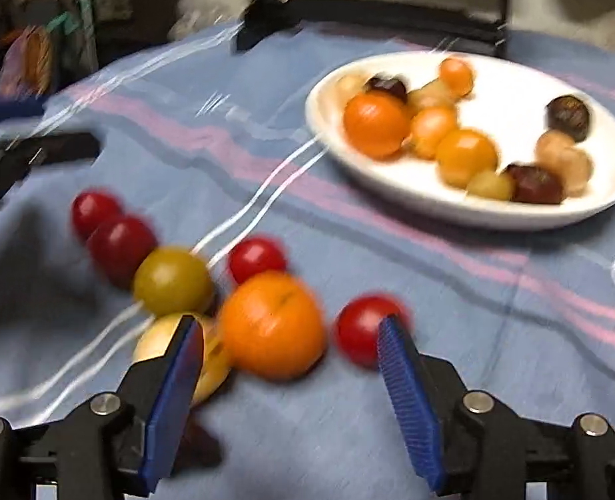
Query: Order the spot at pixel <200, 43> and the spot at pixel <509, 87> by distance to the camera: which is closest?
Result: spot at pixel <509, 87>
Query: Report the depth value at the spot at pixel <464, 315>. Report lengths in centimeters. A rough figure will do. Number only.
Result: 19
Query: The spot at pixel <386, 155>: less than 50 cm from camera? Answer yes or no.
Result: yes
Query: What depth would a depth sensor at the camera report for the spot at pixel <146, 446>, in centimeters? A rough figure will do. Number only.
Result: 7
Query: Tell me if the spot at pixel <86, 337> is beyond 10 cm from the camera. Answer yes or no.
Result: yes
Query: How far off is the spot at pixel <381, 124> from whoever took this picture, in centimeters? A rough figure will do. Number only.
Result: 25
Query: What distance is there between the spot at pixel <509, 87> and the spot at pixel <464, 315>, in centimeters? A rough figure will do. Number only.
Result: 27
